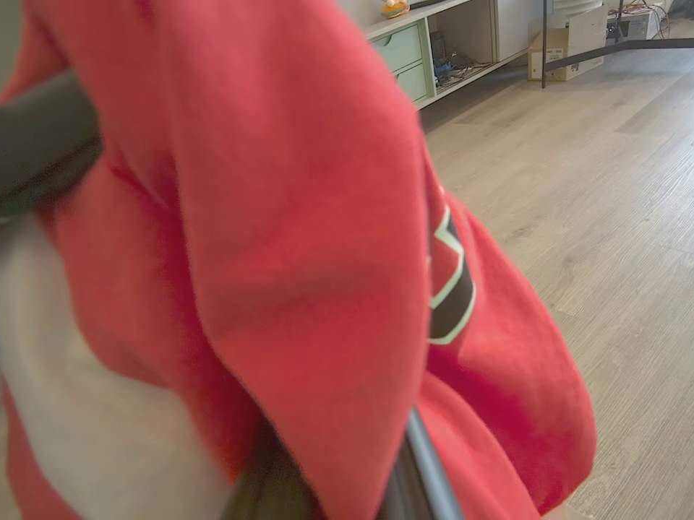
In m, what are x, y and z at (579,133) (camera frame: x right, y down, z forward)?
(0.876, -0.478, 1.348)

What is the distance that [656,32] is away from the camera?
198.1cm

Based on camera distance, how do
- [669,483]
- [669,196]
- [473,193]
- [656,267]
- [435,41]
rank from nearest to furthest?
[669,483] < [656,267] < [669,196] < [473,193] < [435,41]

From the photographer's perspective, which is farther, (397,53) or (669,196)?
(397,53)

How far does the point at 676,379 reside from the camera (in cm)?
57.6

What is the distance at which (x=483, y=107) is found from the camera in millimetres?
1878

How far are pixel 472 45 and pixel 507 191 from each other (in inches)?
45.75

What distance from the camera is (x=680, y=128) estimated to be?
117.5cm

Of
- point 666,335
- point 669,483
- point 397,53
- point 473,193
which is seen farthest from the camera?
point 397,53

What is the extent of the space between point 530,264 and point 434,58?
1.536 metres

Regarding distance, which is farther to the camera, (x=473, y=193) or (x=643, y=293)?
(x=473, y=193)

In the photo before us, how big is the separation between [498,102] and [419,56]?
0.549 meters

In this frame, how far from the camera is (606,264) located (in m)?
0.811

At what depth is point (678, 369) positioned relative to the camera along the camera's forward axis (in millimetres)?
588

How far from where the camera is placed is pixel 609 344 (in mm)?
659

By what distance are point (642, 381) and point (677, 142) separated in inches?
37.94

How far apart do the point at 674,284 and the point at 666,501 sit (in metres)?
0.443

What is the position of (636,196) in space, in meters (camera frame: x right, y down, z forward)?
(0.784, -0.171, 0.966)

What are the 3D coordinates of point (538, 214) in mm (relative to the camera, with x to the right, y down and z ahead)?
(548, -131, 1028)

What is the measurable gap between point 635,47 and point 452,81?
88.0 cm

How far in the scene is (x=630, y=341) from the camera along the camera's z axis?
2.130ft

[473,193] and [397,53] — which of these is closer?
[473,193]

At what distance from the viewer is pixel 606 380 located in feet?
1.993
